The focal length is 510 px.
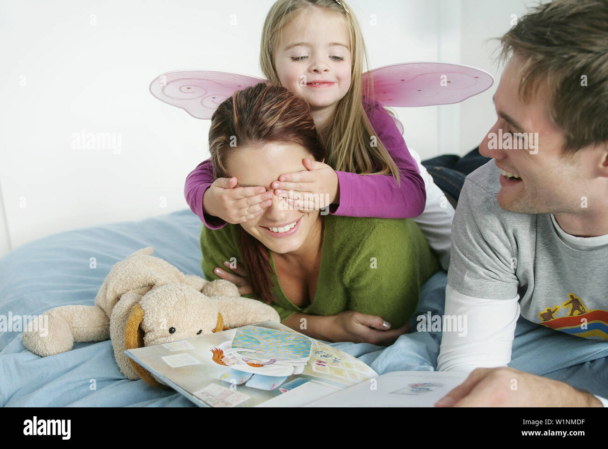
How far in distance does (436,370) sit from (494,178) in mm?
391

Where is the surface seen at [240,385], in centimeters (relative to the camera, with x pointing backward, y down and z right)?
(-82, 26, -10)

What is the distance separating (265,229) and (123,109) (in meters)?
1.54

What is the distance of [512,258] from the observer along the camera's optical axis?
0.97 m

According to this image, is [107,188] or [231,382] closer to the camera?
[231,382]

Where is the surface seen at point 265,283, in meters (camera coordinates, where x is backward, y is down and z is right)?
(-1.29, 0.15, -0.10)

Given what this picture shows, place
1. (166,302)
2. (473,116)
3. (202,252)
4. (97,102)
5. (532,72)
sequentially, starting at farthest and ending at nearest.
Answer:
(473,116), (97,102), (202,252), (166,302), (532,72)

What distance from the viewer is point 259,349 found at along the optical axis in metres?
0.95

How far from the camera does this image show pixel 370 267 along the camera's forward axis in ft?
3.71

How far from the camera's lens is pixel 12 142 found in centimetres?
221

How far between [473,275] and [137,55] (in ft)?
6.43

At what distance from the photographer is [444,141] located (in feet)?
9.73

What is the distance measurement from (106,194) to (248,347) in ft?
5.67

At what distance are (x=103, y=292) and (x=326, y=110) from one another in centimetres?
73

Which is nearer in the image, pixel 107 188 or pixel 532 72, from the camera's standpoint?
pixel 532 72

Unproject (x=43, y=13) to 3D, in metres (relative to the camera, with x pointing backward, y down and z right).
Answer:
(-2.15, -0.88, -1.09)

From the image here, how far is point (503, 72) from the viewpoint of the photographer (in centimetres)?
86

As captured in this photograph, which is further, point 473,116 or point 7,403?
point 473,116

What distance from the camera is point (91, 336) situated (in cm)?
116

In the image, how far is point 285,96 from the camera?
113cm

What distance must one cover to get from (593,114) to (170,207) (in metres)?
2.13

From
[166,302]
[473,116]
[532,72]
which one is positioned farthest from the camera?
[473,116]

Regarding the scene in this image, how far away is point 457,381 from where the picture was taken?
836mm
